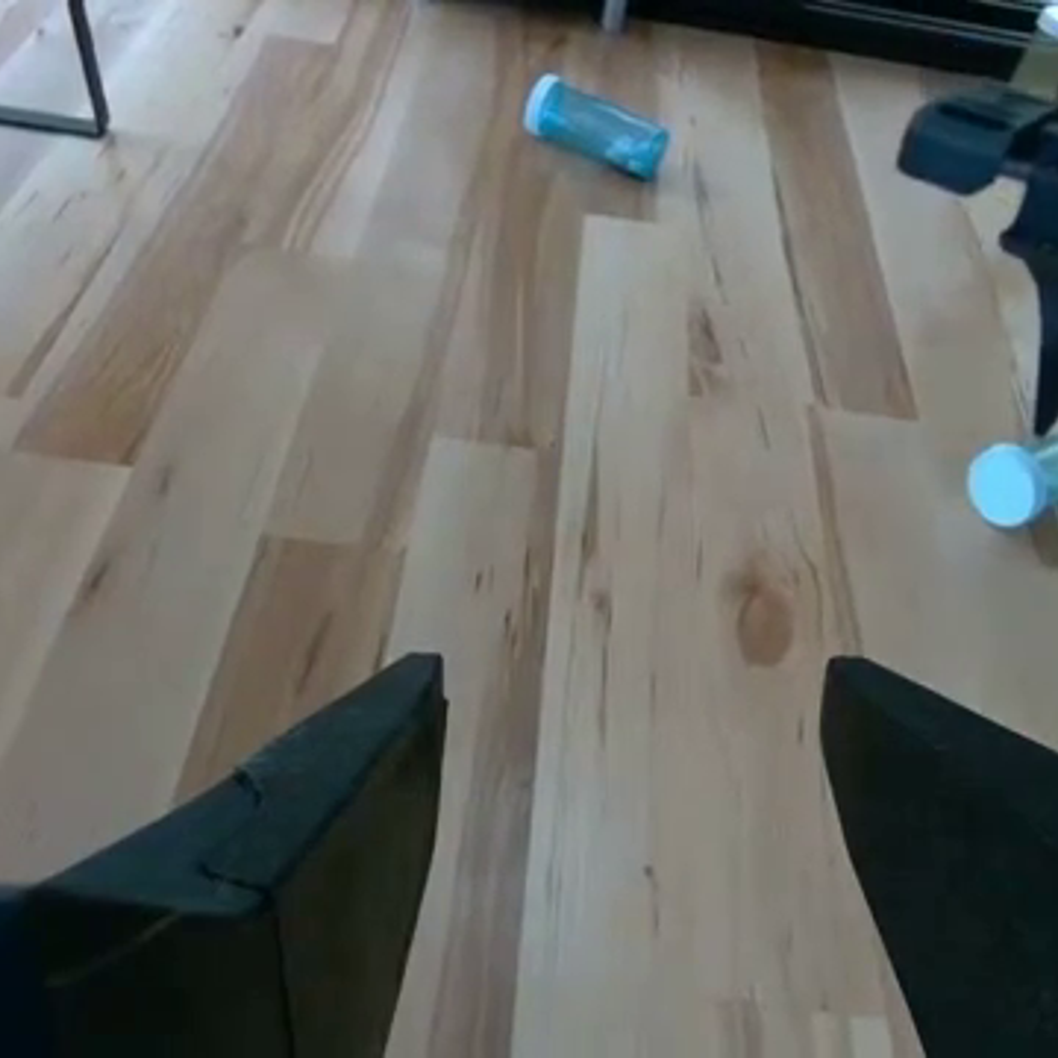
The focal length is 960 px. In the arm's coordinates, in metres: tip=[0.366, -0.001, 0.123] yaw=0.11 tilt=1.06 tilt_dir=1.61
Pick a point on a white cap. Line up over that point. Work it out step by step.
White cap: pixel (1006, 483)
Going straight down, the gripper lands at: (534, 1017)
Offset right in the image ≈ 0.153 m
Offset up in the image ≈ 0.162 m
Image right, in the arm's axes = (cos(yaw), sin(yaw)) = (cos(0.11), sin(0.11)) = (0.994, 0.110)
Image up, in the arm's axes = (-sin(yaw), cos(yaw)) = (-0.110, 0.994)
Move = offset right * image right + offset up * image up = 0.153 * (0.994, 0.110) + 0.162 * (-0.110, 0.994) = (0.134, 0.178) m
Goal = tip + move = (0.366, -0.001) + (0.134, 0.178) = (0.500, 0.177) m
Length of the move = sqrt(0.134^2 + 0.178^2) = 0.223 m
Already lined up (within 0.02 m)? 0.223 >= 0.02, so no
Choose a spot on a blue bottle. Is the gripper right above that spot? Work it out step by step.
Blue bottle: pixel (574, 119)
Going straight down, the gripper lands at: (534, 1017)
Offset right in the image ≈ 0.007 m
Offset up in the image ≈ 0.363 m
Image right, in the arm's axes = (cos(yaw), sin(yaw)) = (cos(0.11), sin(0.11)) = (0.994, 0.110)
Image up, in the arm's axes = (-sin(yaw), cos(yaw)) = (-0.110, 0.994)
Move = offset right * image right + offset up * image up = 0.007 * (0.994, 0.110) + 0.363 * (-0.110, 0.994) = (-0.033, 0.362) m
Goal = tip + move = (0.366, -0.001) + (-0.033, 0.362) = (0.333, 0.361) m
Length of the move = sqrt((-0.033)^2 + 0.362^2) = 0.364 m
Lined up (within 0.02 m)? 0.364 >= 0.02, so no
